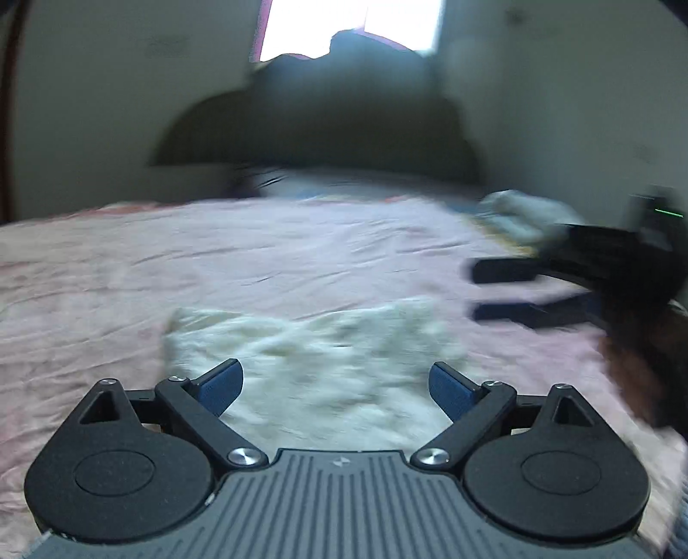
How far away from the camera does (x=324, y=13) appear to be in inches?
44.39

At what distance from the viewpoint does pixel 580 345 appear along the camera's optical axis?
38.4cm

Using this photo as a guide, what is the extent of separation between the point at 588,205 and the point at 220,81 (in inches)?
80.24

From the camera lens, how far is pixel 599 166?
4.365 feet

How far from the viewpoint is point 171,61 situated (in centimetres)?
91.1

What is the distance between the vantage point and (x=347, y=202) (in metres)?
0.796

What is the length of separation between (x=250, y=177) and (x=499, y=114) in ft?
6.159

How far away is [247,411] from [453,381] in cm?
12.6

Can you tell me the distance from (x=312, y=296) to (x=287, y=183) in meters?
0.773

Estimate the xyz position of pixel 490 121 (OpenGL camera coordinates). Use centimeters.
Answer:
(106.0, 119.4, -189.7)

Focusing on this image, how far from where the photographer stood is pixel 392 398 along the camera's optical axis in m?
0.233

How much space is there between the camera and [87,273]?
12.70 inches

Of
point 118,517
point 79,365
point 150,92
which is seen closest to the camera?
point 118,517

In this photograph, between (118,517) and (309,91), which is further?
(309,91)

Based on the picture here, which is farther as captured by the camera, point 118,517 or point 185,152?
point 185,152

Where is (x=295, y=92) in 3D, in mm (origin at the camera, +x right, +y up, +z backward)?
(-206, 859, -1206)

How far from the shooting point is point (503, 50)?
1633 millimetres

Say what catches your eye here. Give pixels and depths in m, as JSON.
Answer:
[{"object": "wrinkled pink bed sheet", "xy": [280, 258], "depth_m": 0.462}, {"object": "cream pants", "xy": [314, 357], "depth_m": 0.243}, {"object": "dark rounded headboard", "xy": [327, 129], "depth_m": 1.368}]
